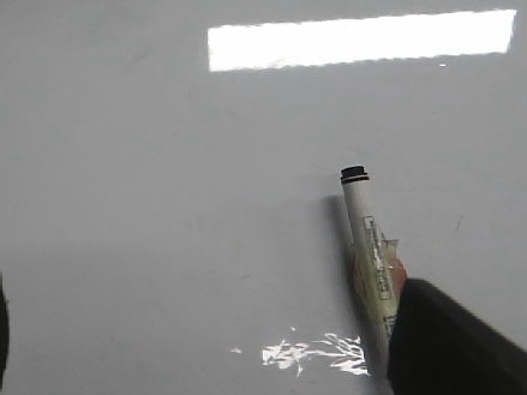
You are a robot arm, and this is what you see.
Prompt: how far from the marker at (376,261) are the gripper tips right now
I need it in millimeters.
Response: ~230 millimeters

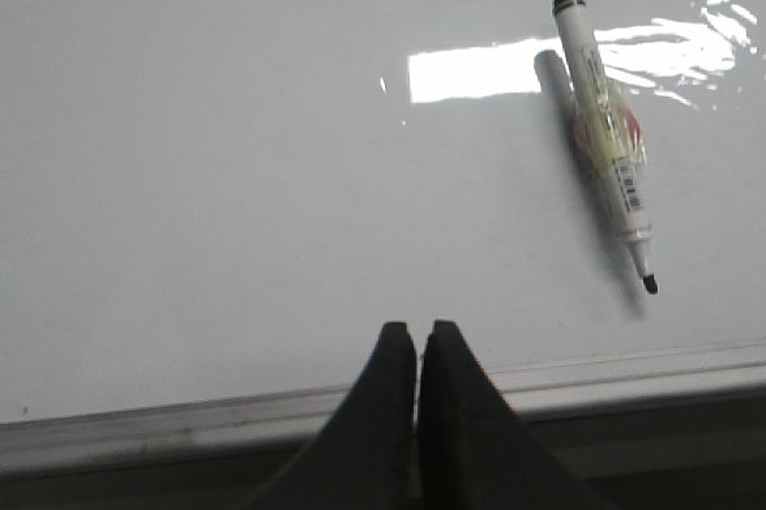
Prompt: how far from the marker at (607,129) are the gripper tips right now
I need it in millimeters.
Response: ~200 millimeters

